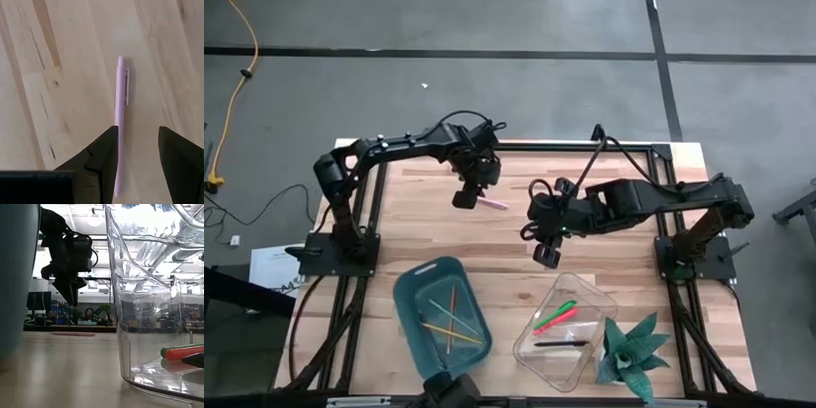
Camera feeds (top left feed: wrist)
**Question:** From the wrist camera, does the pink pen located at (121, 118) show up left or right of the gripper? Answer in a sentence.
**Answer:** I'd say left.

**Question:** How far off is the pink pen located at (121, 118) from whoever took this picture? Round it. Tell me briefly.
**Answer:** Maybe 7 inches.

